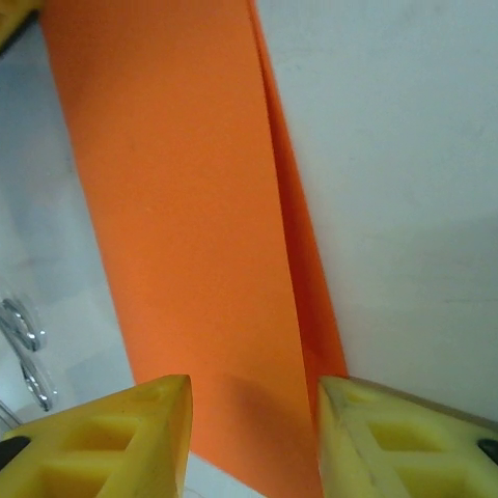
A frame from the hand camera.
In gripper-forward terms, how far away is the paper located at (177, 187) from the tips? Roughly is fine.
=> I'd say 0.05 meters.
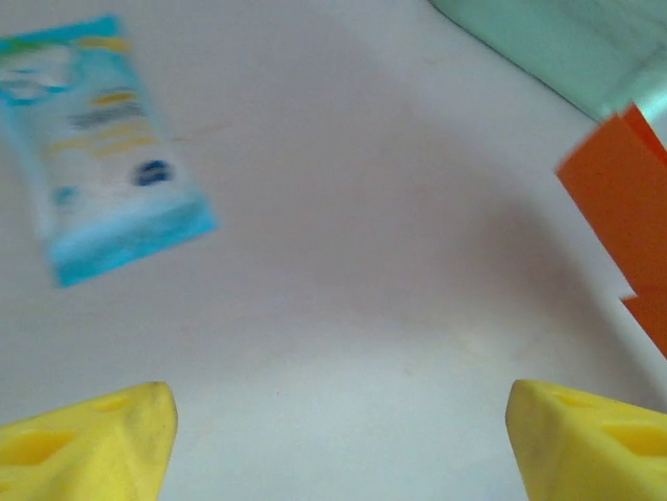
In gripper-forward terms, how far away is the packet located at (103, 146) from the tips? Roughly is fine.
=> I'd say 0.19 meters.
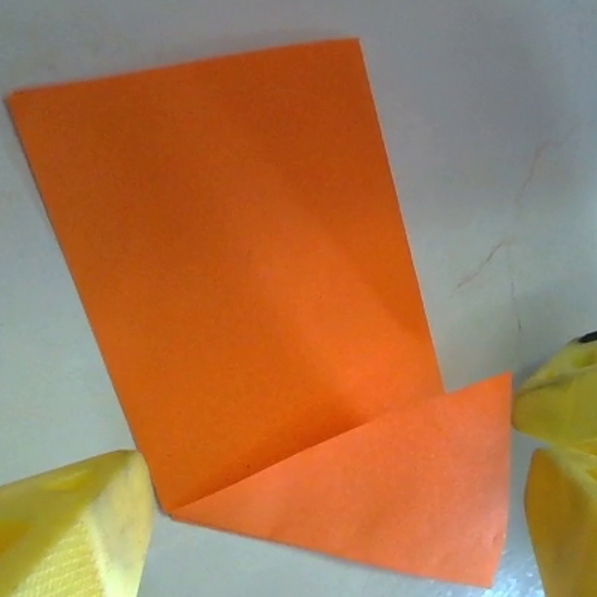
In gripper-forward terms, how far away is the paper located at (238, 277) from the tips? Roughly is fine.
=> I'd say 0.06 meters.
